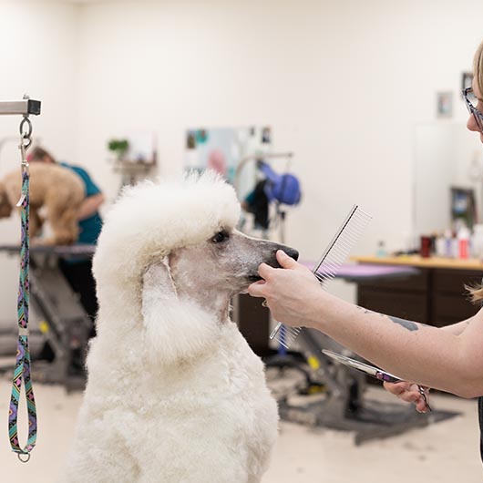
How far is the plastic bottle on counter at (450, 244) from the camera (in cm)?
562.5
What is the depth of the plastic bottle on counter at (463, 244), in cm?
553.5
